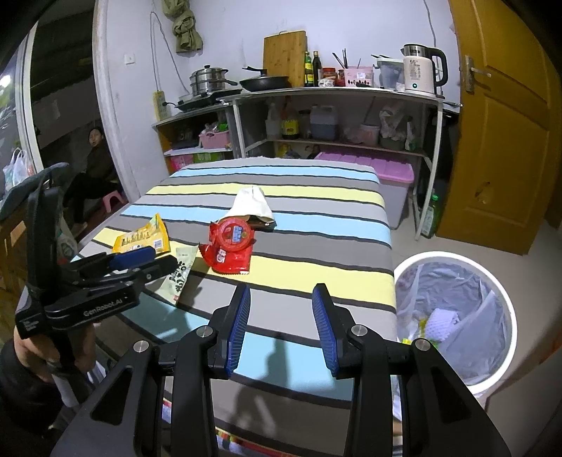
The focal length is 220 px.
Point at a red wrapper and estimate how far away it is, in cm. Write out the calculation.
Pixel: (227, 254)
Edges: (221, 273), (230, 217)
Size in the image = √((230 - 221)² + (273 - 217)²) = 57 px
Actual size ≈ 7.2 cm
Distance from the camera = focal length × actual size / size in the image = 220 × 7.2 / 57 = 27.8 cm
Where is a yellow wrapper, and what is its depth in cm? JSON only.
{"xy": [153, 235], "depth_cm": 33.6}
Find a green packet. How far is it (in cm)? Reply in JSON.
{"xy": [170, 289], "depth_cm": 24.0}
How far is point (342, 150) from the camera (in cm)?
118.9
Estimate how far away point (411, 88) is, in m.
0.60
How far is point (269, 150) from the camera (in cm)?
141.1
